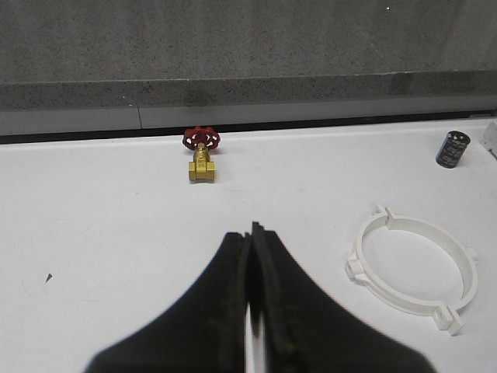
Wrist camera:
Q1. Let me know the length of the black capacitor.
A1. 5.3 centimeters

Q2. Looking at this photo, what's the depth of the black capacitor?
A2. 51.5 centimeters

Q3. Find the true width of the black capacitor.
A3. 2.8 centimeters

